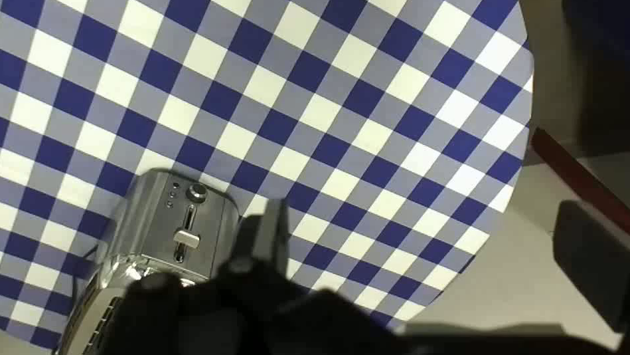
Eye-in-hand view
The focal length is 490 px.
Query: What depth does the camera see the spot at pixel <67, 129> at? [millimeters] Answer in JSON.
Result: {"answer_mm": 629}
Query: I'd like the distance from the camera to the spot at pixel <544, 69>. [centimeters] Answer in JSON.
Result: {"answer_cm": 141.1}
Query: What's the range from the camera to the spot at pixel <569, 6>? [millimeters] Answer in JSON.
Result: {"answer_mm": 1264}
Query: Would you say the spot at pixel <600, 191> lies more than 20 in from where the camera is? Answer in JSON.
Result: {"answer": true}
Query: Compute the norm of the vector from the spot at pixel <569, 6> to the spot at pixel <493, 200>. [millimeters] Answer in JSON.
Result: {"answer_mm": 833}
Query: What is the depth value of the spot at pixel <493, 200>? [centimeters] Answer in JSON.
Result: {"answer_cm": 72.7}
